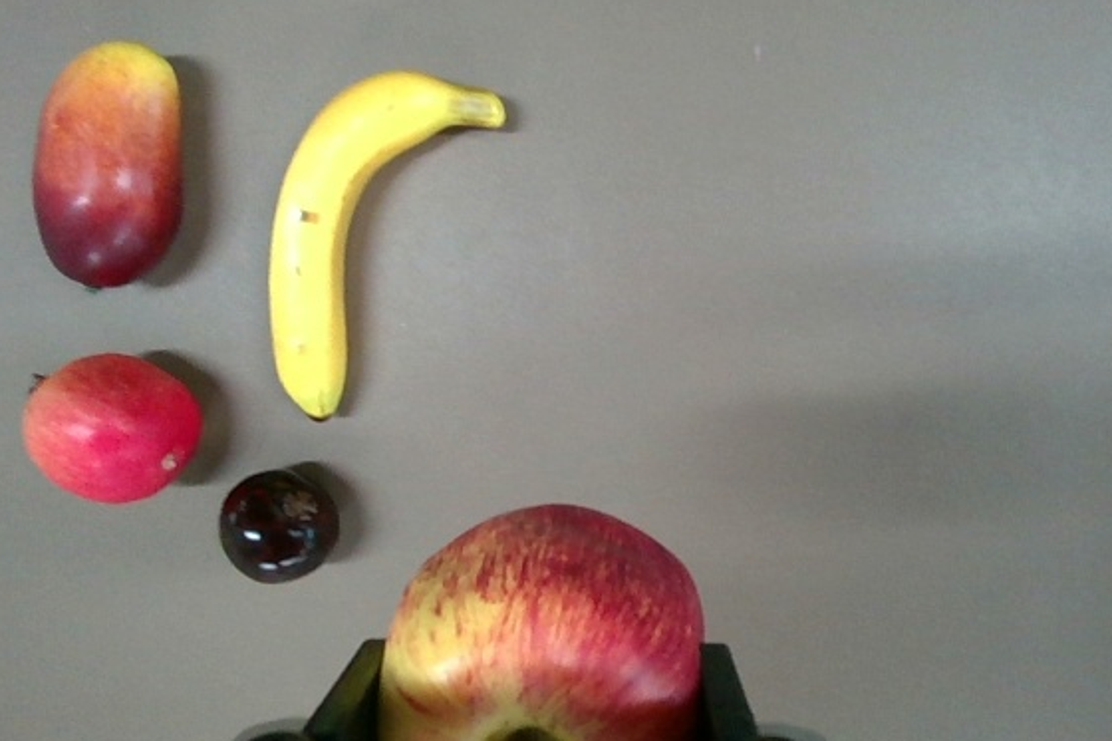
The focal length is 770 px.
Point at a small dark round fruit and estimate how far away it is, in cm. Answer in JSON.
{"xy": [278, 525], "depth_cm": 39.6}
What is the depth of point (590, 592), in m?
0.138
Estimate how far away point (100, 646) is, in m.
0.469
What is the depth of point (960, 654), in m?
0.432
